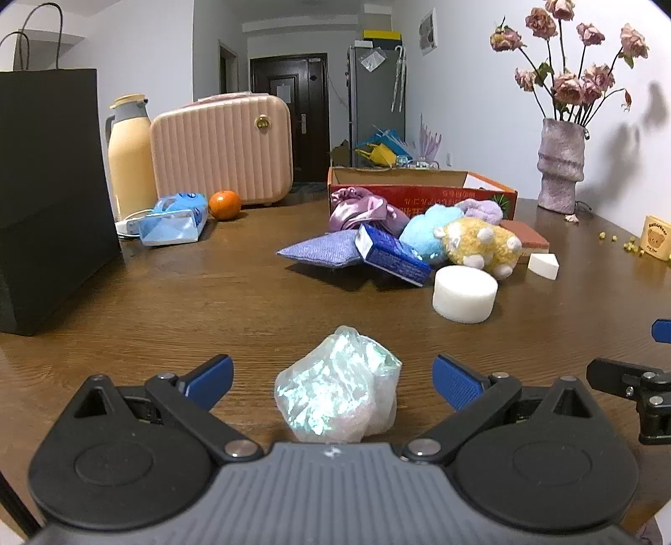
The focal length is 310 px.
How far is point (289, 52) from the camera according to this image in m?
3.819

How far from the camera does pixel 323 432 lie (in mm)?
128

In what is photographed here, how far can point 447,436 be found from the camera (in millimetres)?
64

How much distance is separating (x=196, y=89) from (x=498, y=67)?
97.53 inches

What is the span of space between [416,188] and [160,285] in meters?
0.392

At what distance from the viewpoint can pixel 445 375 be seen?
125 millimetres

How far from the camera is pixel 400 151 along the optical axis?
2.455m

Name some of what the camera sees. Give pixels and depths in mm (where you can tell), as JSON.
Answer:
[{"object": "iridescent crinkly bag", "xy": [337, 385], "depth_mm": 137}, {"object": "purple satin pouch", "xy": [362, 207], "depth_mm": 389}, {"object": "blue carton", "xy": [392, 253], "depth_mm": 298}, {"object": "wooden table", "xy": [167, 302], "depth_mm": 307}, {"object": "light blue plush", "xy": [430, 228]}, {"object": "lavender cushion", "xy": [321, 249], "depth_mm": 326}]

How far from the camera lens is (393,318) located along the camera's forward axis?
27.4 centimetres

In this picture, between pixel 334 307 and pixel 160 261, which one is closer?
pixel 334 307

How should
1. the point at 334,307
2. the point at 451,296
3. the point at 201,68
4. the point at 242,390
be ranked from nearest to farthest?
1. the point at 242,390
2. the point at 451,296
3. the point at 334,307
4. the point at 201,68

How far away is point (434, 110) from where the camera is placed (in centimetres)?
203.4

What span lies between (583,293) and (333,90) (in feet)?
15.961

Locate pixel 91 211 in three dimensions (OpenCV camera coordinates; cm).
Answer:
(-36.9, -10.4, 36.4)

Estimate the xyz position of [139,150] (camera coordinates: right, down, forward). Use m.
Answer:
(-0.440, -0.294, 0.565)

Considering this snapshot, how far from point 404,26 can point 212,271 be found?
10.727 ft

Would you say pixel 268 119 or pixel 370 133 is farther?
pixel 370 133

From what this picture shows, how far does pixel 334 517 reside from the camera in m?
0.041
